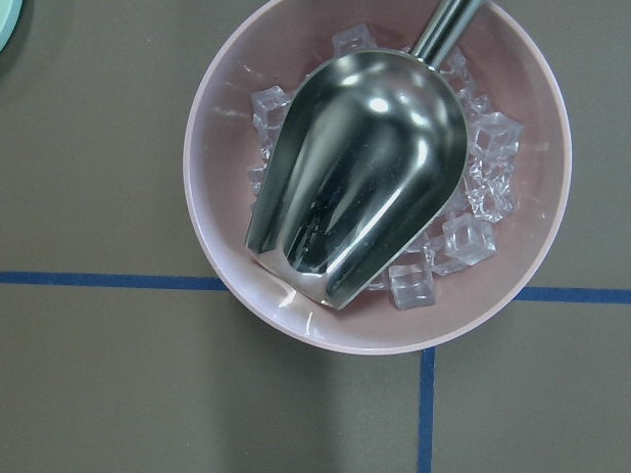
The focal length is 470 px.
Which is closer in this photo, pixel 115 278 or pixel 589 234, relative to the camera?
pixel 589 234

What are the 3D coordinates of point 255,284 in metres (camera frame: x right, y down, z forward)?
(-0.035, 0.028, 0.276)

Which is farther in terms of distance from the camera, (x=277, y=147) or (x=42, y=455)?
(x=42, y=455)

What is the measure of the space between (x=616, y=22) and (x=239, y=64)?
0.26m

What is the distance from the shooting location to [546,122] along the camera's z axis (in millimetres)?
250

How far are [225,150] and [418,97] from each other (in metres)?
0.12

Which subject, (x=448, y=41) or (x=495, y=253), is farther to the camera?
(x=495, y=253)

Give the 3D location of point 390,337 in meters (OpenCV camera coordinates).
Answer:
(0.042, 0.057, 0.265)

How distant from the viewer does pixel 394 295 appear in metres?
0.29

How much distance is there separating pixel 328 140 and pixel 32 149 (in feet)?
0.84

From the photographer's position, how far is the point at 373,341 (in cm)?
26.1

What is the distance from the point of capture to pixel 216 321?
1.176 feet

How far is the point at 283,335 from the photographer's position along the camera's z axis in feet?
1.16

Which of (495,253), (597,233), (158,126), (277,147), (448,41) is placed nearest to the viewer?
(448,41)

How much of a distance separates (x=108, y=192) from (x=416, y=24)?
25.2 cm

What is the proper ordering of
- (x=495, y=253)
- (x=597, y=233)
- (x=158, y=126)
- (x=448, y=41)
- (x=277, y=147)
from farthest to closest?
1. (x=158, y=126)
2. (x=597, y=233)
3. (x=495, y=253)
4. (x=277, y=147)
5. (x=448, y=41)

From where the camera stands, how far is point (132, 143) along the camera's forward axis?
1.181 ft

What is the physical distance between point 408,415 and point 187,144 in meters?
0.24

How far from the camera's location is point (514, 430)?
340 mm

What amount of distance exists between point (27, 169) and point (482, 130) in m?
0.34

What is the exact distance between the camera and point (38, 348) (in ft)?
1.23

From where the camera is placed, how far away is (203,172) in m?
0.27

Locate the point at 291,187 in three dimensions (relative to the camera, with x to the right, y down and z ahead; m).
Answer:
(-0.014, -0.028, 0.267)
